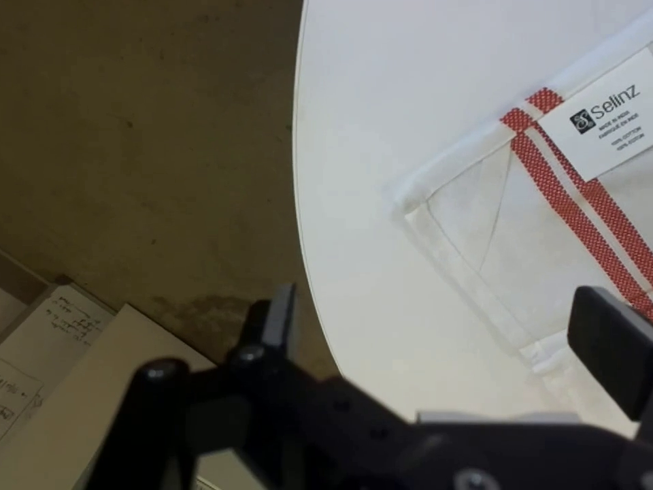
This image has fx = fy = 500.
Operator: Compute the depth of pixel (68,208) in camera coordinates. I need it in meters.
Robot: 1.391 m.
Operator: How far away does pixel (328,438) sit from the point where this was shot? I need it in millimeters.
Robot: Around 86 mm.
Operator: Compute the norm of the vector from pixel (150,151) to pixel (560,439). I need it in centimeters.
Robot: 125.1 cm
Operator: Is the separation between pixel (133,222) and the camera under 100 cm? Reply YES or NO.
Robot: NO
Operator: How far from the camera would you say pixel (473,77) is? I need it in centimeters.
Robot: Depth: 23.5 cm.
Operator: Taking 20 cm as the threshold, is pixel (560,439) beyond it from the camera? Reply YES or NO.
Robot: NO
